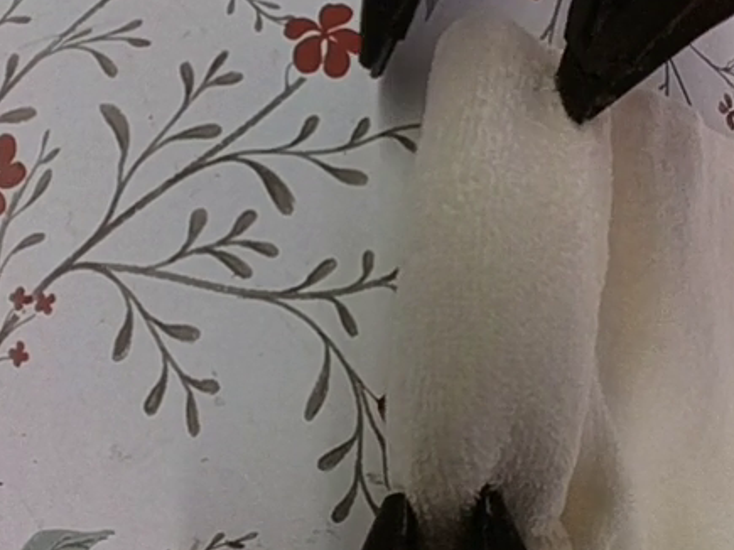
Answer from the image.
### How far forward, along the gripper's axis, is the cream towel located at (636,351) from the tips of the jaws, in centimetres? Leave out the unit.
4.2

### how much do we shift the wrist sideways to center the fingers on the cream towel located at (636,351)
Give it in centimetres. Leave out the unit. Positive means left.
-4.8

